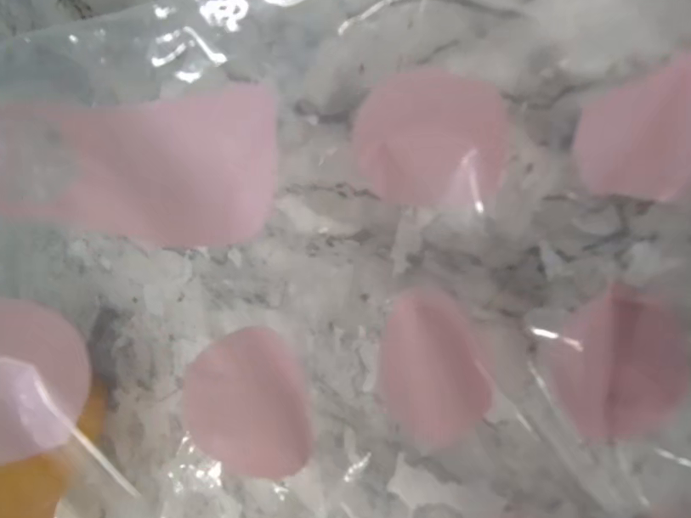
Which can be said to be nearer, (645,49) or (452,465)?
(645,49)

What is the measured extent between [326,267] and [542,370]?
0.05 m

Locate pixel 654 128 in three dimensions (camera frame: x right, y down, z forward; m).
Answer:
(0.049, -0.019, 0.090)

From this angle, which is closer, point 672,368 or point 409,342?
point 672,368

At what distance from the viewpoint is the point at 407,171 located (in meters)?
0.12

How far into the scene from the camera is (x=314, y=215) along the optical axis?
0.13 meters

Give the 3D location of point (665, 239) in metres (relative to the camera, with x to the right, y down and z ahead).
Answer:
(0.051, -0.003, 0.090)

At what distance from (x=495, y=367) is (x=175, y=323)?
0.297 feet

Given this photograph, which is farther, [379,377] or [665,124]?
[379,377]

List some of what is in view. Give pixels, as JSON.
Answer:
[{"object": "clear pink-dotted bag", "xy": [427, 237]}]

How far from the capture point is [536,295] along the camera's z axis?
0.10m

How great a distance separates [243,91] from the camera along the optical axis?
5.46 inches

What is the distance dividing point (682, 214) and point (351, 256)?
63mm

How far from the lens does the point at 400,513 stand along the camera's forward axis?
120mm

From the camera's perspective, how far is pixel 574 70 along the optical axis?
0.10 meters

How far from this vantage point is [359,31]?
120mm

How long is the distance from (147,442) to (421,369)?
95 mm

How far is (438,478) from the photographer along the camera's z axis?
115mm
